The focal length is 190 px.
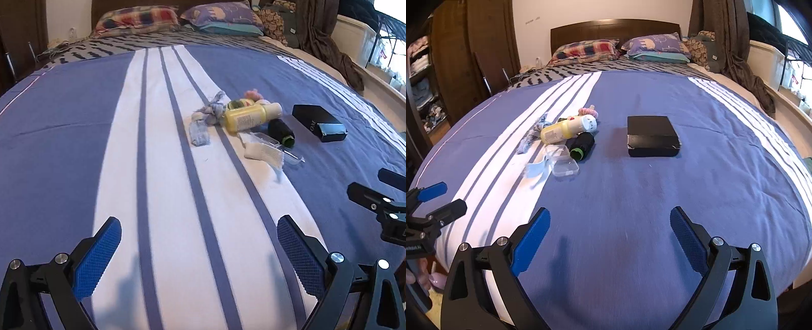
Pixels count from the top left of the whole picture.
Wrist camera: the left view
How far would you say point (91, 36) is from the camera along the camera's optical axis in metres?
1.00

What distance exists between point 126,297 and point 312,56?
1496 millimetres

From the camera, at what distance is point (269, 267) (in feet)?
0.42

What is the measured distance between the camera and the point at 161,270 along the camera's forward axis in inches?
4.96

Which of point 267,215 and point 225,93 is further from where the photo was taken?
point 225,93

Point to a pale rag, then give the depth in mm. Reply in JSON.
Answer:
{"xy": [263, 151], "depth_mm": 219}

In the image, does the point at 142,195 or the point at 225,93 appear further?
the point at 225,93

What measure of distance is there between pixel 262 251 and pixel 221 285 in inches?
1.71

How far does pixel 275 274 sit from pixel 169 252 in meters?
0.09

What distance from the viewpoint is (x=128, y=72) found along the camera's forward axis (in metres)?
0.43

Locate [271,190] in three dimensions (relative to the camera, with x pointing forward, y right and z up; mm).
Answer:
(186, 70, -26)

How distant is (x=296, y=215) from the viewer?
0.536ft

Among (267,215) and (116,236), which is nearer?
(116,236)

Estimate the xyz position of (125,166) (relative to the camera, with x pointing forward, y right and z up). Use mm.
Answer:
(200, -85, -2)

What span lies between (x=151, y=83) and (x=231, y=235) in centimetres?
34.9

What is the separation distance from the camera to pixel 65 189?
16.9 cm

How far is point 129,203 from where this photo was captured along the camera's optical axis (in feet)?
0.55

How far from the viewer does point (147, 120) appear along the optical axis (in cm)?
26.8
